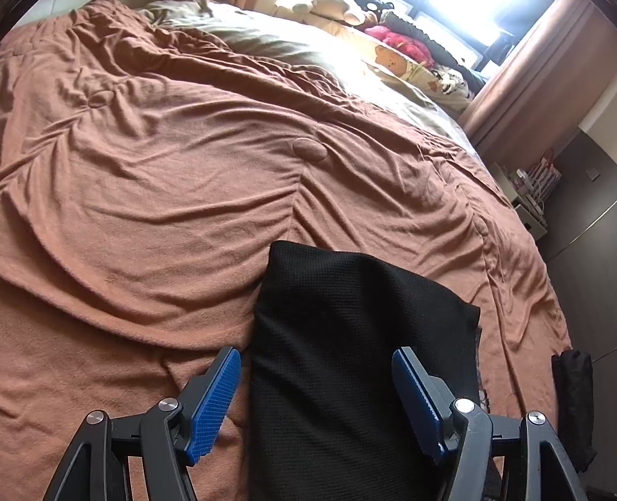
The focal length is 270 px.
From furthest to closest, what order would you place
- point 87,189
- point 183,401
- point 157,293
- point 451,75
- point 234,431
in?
point 451,75
point 87,189
point 157,293
point 234,431
point 183,401

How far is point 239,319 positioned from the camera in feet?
0.710

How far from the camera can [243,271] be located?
245 mm

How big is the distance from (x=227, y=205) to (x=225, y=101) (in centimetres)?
22.5

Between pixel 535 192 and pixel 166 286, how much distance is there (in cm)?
173.6

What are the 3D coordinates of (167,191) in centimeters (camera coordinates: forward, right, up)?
(27.0, -15.7, 6.9)

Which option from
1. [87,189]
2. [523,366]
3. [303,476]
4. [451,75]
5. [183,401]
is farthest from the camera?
[451,75]

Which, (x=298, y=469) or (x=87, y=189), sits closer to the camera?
(x=298, y=469)

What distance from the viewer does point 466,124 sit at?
3.949ft

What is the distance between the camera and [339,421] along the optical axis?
148 mm

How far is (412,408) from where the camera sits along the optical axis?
0.249ft

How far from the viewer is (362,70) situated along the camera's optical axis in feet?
3.061

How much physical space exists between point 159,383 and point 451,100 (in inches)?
66.10

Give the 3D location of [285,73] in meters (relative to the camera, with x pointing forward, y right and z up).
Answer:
(0.578, -0.058, 0.449)

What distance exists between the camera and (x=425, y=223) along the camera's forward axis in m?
0.415

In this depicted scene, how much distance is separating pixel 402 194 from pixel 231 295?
1.080 ft

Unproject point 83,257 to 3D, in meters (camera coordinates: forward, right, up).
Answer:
(0.186, -0.207, 0.000)

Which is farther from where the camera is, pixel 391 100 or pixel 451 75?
pixel 451 75

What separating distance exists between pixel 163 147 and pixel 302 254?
25.4 cm

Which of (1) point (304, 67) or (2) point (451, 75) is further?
(2) point (451, 75)

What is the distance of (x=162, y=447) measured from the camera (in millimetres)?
47

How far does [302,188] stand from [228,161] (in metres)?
0.107

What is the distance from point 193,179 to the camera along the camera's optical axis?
297 mm
